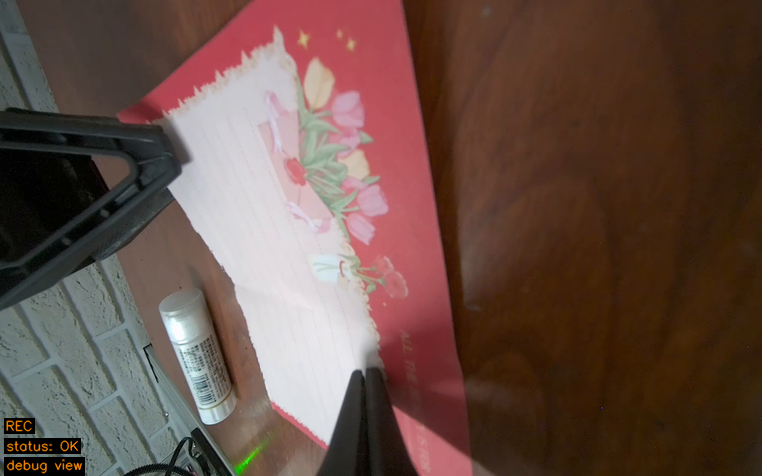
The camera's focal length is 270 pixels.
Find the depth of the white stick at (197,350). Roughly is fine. 183 mm
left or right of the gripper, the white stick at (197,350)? Left
